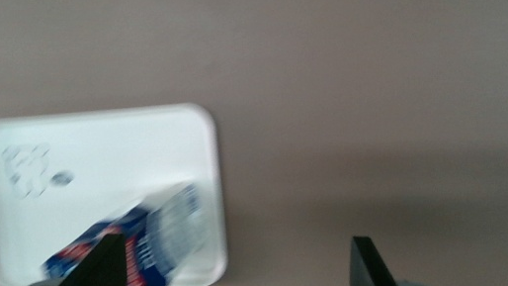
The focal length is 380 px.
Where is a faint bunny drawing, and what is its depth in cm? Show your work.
Position in the image: (28, 169)
Opposite edges: (25, 146), (28, 194)
Size in the image = √((28 − 25)² + (194 − 146)²) = 48 px
Real size ≈ 6.1 cm
Depth = focal length × real size / size in the image = 380 × 6.1 / 48 = 48.3 cm
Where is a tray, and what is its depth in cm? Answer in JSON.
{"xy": [98, 154], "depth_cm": 46.4}
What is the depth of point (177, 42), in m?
0.45
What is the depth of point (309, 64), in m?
0.44
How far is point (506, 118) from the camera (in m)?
0.42
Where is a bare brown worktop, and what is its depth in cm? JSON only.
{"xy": [364, 45], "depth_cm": 43.0}
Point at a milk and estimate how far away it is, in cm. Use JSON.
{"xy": [150, 248], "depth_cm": 31.4}
